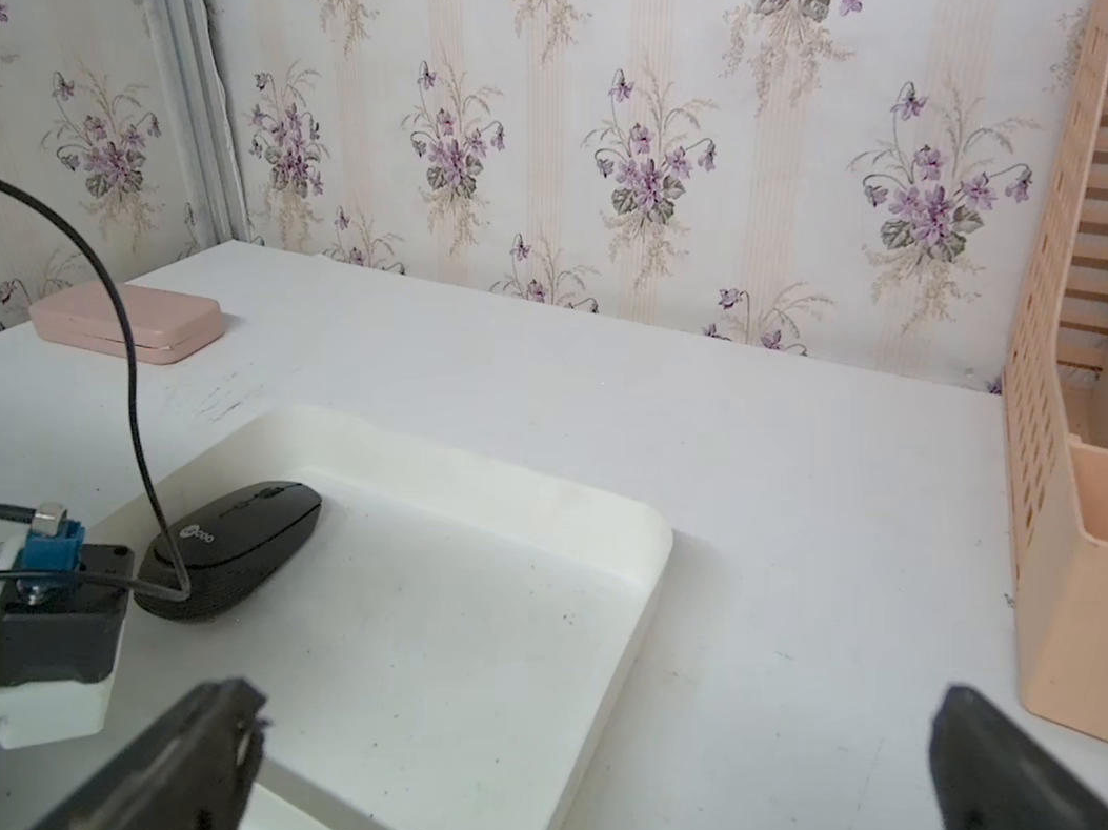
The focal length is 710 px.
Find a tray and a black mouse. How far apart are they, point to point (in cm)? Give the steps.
Tray: at (439, 641), depth ~ 34.0 cm
Black mouse: at (242, 535), depth ~ 36.7 cm
Difference in the image plane ~ 11.4 cm
Depth difference = 36.7 - 34.0 = 2.7 cm
Total distance = sqrt(difference in the image plane**2 + depth difference**2) = sqrt(11.4**2 + 2.7**2) = 11.7 cm
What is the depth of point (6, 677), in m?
0.209
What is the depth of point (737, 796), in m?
0.275
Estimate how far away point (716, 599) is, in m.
0.361
